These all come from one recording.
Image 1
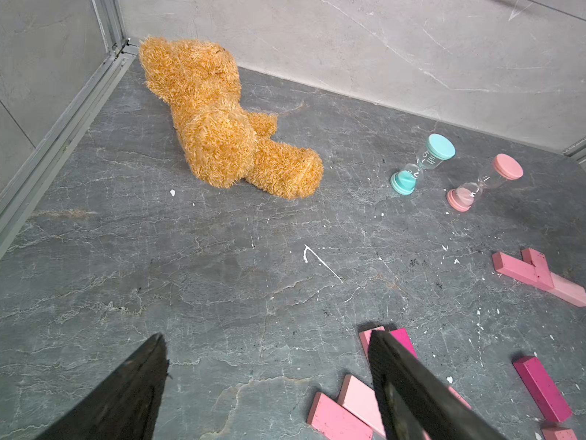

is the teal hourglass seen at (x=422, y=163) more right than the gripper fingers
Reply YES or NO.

YES

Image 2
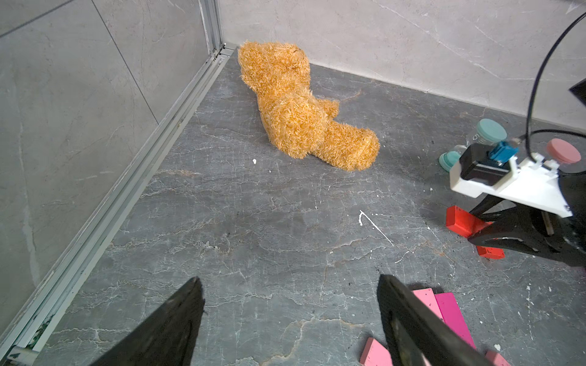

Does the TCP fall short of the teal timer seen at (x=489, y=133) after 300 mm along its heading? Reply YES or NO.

NO

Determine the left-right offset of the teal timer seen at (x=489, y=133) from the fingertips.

right: 319 mm

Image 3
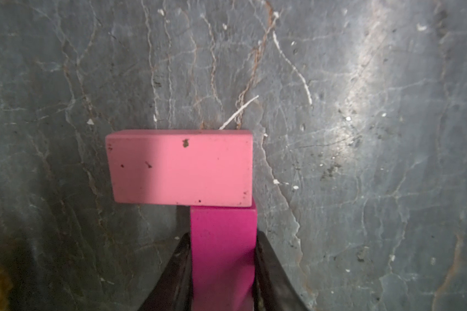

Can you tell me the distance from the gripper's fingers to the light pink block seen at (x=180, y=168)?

~50 mm

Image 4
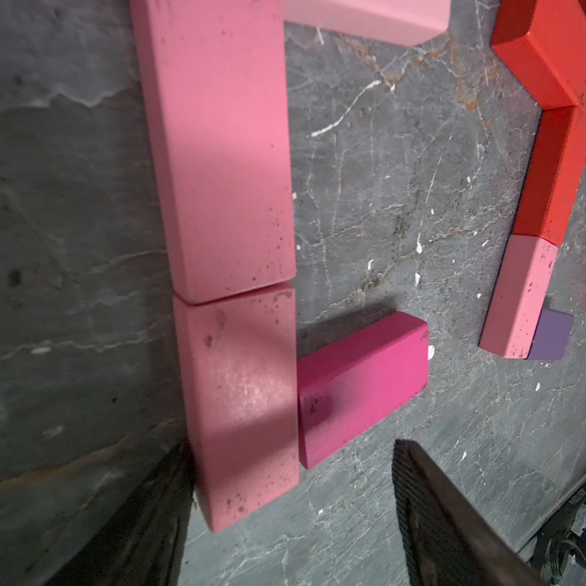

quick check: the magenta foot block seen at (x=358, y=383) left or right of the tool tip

right

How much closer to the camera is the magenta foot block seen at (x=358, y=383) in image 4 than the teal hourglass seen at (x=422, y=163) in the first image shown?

281 mm

